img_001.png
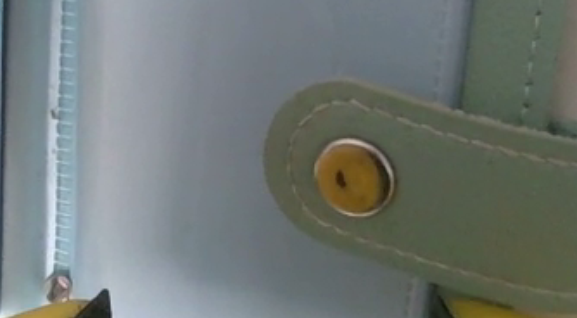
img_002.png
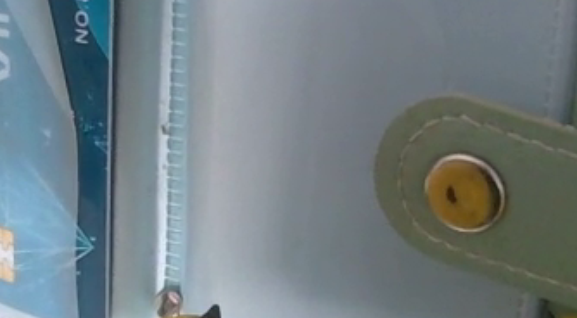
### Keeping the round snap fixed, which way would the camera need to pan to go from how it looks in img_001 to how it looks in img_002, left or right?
Left.

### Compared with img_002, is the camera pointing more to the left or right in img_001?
Right.

